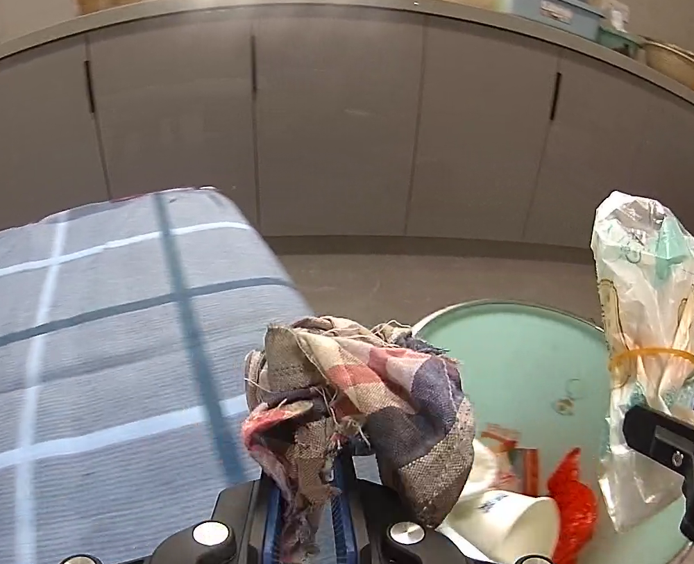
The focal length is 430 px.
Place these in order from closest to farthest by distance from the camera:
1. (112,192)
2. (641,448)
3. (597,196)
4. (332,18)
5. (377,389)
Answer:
(377,389) → (641,448) → (332,18) → (112,192) → (597,196)

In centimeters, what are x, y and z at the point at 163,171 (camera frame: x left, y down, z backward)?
(48.8, -31.4, -106.7)

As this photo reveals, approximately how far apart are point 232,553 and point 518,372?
0.30 meters

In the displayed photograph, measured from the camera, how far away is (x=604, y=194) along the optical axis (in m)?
1.26

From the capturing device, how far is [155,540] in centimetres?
13.7

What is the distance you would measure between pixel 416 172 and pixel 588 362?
3.130ft

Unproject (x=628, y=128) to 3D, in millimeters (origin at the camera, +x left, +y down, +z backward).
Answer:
(-928, -537, -1126)

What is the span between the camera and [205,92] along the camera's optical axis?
3.198ft

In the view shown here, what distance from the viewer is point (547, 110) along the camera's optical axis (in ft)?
3.58

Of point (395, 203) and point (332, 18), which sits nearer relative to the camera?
point (332, 18)

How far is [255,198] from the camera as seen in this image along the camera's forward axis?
116.0cm

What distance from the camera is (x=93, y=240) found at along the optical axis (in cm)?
34.0

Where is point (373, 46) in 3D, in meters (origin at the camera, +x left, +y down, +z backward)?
(-0.080, -0.599, -0.967)

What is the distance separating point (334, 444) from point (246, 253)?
26.3cm

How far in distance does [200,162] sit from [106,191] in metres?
0.29

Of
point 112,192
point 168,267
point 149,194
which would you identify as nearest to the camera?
point 168,267

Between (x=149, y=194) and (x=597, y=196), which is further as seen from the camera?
(x=597, y=196)

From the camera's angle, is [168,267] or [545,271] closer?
[168,267]

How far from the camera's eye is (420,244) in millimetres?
1309

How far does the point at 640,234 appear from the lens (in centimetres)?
17.6

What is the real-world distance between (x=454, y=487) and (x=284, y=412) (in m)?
0.04

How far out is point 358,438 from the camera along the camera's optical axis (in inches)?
3.57

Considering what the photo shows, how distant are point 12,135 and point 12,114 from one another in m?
0.06
